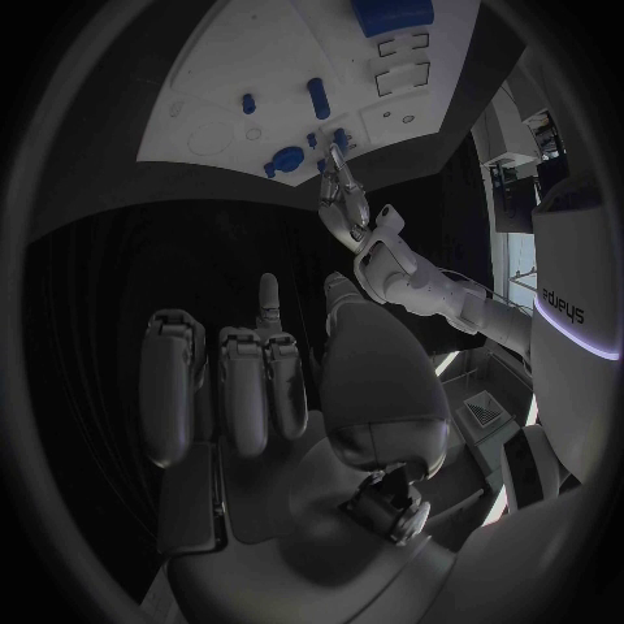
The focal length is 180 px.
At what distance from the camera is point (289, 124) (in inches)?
7.93

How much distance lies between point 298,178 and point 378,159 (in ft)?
0.74

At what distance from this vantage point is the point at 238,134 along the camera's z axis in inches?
7.39

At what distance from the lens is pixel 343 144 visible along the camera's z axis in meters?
0.24

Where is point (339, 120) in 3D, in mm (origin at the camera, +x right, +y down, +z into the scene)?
(51, -240, 210)

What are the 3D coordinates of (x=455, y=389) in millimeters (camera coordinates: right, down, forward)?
(2061, 873, 1824)

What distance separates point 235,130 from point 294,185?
0.28m

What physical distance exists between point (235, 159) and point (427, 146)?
45.8cm

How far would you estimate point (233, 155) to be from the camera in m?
0.23

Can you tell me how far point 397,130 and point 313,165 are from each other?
7.69 inches

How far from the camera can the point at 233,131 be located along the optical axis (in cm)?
17.8

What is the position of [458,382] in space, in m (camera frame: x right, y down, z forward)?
(2.153, 0.821, 1.869)

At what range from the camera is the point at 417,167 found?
0.45 metres

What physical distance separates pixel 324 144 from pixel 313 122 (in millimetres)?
75

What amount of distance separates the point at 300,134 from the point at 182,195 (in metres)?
0.24

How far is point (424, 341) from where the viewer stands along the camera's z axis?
1.17 m

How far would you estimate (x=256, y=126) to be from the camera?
186 mm

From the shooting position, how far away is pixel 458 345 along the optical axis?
1.11 meters
